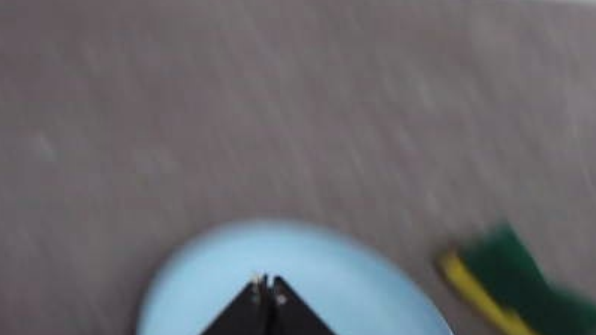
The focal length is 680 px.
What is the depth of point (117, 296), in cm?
40.6
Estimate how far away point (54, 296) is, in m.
0.393
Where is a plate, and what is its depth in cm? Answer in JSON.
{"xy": [378, 319], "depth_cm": 44.4}
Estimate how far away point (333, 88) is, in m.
0.650
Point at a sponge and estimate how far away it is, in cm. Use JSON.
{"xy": [524, 299], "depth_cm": 48.4}
